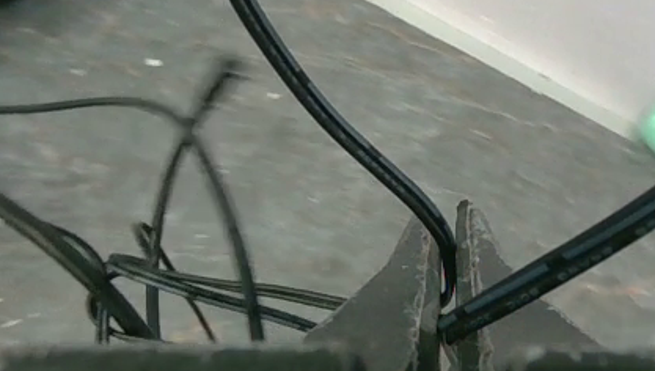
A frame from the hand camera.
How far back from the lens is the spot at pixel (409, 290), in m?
About 0.096m.
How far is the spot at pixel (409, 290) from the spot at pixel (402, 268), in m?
About 0.011m.
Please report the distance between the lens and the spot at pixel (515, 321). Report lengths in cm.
About 8.4cm.
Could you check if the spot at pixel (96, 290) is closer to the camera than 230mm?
No.
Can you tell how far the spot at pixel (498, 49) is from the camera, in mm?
About 567mm.
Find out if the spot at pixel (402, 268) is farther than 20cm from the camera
No.
